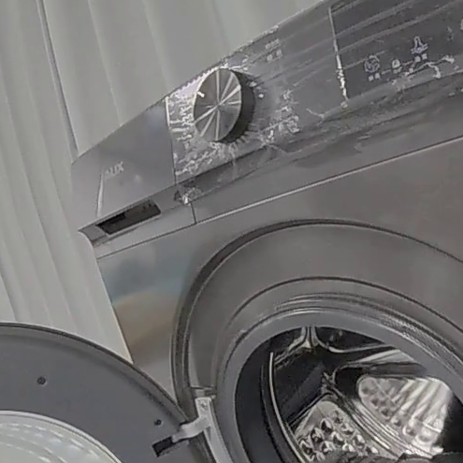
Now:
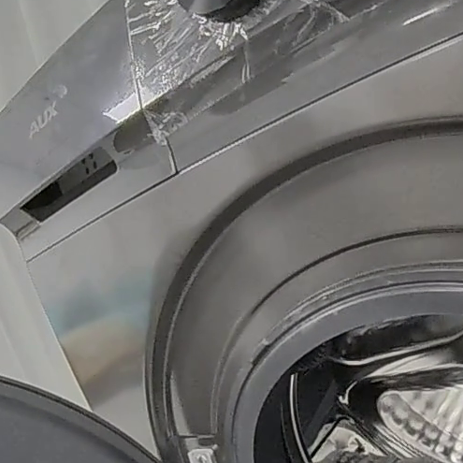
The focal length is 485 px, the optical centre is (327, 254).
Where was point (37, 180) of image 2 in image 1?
[108, 210]
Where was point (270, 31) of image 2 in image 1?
[247, 154]
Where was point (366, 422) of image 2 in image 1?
[347, 398]
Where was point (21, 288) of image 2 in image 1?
[81, 257]
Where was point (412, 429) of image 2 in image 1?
[386, 410]
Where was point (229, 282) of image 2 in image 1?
[225, 291]
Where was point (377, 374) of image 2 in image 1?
[359, 362]
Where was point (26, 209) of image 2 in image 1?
[100, 226]
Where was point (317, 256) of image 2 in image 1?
[273, 284]
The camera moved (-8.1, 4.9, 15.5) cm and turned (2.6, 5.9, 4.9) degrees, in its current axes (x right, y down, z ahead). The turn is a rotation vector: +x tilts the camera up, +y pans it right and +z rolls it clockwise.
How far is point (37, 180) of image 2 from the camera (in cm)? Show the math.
Match in image 1: (108, 210)
Lens distortion: too large to triangulate
Depth ≈ 31.8 cm
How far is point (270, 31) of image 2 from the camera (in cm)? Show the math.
Match in image 1: (247, 154)
Lens distortion: too large to triangulate
Depth ≈ 21.1 cm
